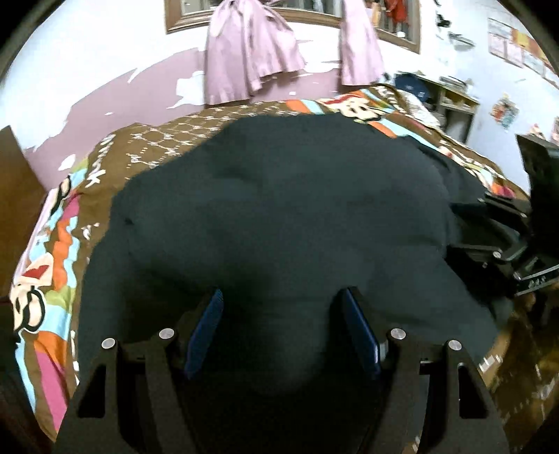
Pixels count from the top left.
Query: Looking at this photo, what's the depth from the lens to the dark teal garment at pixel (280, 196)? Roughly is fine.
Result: 15 centimetres
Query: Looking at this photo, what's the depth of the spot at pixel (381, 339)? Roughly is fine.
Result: 7 centimetres
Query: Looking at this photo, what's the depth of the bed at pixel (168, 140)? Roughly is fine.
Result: 53 centimetres
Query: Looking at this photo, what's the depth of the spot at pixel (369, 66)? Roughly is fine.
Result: 87 centimetres
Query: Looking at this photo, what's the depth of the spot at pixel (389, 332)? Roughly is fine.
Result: 7 centimetres
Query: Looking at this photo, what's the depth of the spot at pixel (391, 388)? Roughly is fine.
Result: 5 centimetres
